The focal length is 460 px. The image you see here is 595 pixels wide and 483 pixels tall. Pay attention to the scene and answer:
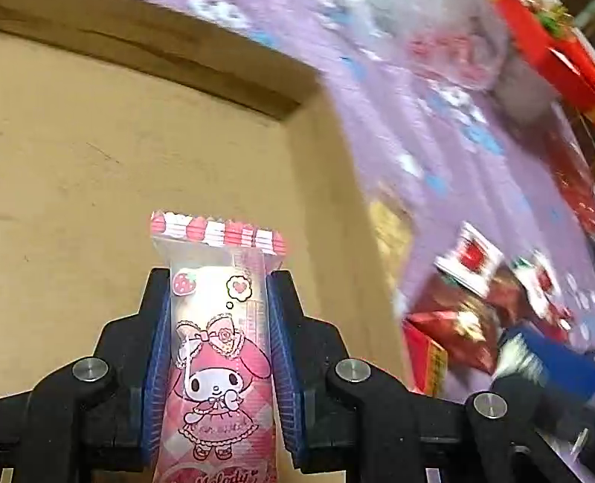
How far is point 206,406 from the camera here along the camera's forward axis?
9.8cm

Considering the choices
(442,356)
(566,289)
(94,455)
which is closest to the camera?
(94,455)

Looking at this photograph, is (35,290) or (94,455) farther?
(35,290)

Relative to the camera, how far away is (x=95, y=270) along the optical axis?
0.503ft

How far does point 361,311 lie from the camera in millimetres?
212

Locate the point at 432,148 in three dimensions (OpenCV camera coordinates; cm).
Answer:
(11.4, -7.4, 36.7)

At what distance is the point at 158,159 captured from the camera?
0.193 m

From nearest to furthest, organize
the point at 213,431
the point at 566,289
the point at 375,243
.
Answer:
the point at 213,431 → the point at 375,243 → the point at 566,289

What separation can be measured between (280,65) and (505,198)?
0.281 metres

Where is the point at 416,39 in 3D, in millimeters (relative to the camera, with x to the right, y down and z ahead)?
(119, -184, 393)

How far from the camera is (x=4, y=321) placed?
12.4 cm

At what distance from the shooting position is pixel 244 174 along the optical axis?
0.224 m

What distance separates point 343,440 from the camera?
0.243ft

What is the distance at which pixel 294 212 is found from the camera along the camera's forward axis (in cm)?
23.7

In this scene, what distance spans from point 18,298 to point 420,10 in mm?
400

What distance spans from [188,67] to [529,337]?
0.213 m

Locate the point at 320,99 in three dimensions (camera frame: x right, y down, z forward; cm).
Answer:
(1.4, -8.1, 25.8)

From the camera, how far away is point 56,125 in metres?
0.165

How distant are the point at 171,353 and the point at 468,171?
1.171 feet

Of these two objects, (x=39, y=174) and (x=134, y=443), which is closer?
(x=134, y=443)

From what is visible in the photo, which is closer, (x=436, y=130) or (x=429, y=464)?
(x=429, y=464)

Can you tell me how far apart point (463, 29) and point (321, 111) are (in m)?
0.258

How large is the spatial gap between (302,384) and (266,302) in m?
0.034
